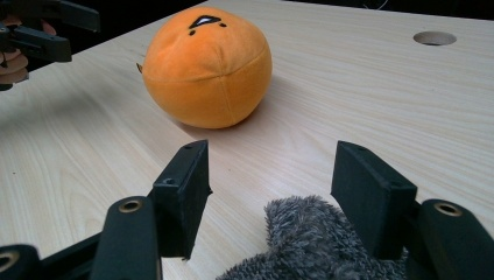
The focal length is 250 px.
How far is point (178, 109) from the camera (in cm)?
22.8
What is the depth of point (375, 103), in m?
0.26
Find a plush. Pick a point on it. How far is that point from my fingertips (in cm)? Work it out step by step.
Where the fingertips would meet: pixel (266, 154), depth: about 11.2 cm
Plush: pixel (206, 68), depth: about 20.4 cm
Ahead = object depth - fingertip depth = 20.4 - 11.2 = 9.2 cm
Right of the fingertips: about -4.1 cm
Down from the fingertips: about -6.4 cm
Straight-line distance = sqrt(ahead^2 + right^2 + down^2) = sqrt(9.2^2 + (-4.1)^2 + (-6.4)^2) = 11.9 cm
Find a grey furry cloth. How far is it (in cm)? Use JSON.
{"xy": [316, 251], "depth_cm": 11.9}
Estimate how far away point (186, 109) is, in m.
0.23
